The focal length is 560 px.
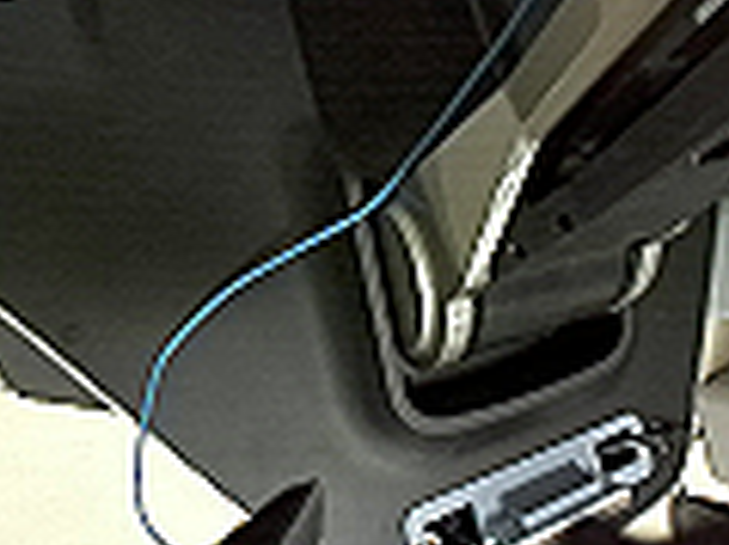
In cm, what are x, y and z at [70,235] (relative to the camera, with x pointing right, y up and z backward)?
(-17.5, 2.2, -34.6)

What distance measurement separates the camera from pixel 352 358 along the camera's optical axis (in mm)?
373

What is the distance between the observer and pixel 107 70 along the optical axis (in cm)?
36.5

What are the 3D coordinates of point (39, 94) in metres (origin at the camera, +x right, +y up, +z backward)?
(-0.196, 0.108, -0.352)

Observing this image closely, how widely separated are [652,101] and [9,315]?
34.7 cm

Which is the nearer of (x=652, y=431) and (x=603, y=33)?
(x=603, y=33)

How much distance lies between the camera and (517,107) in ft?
0.82

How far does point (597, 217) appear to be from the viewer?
0.723 ft

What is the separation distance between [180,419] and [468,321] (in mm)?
187

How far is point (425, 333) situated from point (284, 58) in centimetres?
21.6

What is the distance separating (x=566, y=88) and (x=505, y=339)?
18.4 cm

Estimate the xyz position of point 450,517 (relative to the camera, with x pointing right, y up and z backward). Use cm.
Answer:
(6.2, -17.5, -39.4)

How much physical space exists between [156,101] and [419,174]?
0.586ft

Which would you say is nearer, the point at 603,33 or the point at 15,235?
the point at 603,33

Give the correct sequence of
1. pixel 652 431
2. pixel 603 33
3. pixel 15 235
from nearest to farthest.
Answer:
1. pixel 603 33
2. pixel 15 235
3. pixel 652 431

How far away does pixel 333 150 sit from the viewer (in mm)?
351

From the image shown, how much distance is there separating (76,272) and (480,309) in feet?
0.80

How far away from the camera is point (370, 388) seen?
373 millimetres

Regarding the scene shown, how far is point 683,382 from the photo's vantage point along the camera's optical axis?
48.1 centimetres

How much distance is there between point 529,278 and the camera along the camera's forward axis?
0.34 meters

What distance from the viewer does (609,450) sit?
0.45 m

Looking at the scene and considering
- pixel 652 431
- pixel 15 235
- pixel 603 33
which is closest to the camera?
pixel 603 33

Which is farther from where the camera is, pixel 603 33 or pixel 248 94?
pixel 248 94
